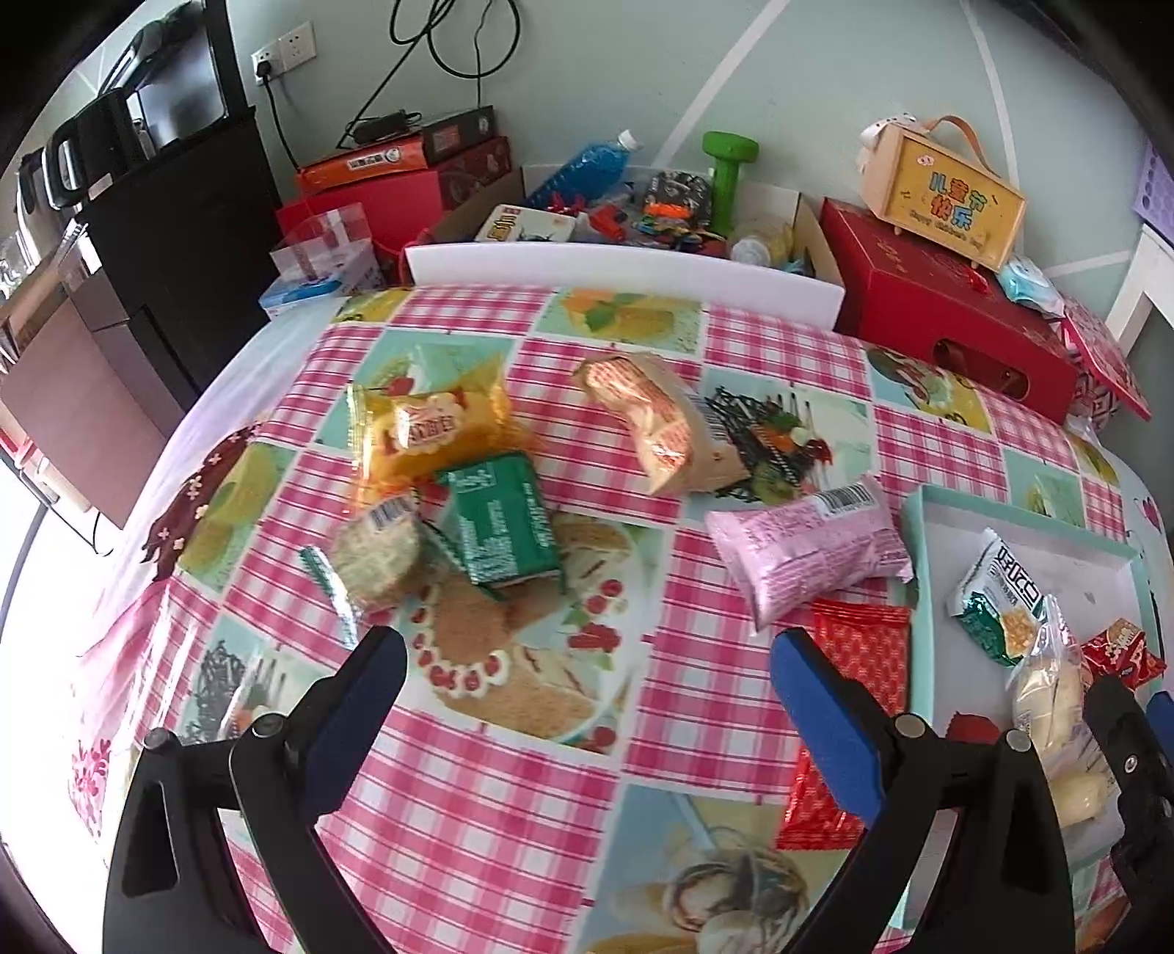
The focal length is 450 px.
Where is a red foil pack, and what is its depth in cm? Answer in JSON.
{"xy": [859, 661], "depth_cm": 16.9}
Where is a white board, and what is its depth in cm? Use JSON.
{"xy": [624, 276], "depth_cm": 33.8}
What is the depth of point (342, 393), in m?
0.29
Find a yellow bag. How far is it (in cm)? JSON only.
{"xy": [426, 430], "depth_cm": 21.5}
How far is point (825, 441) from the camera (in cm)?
24.9
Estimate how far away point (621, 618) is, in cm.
20.1
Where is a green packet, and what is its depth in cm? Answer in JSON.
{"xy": [503, 530], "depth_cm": 19.9}
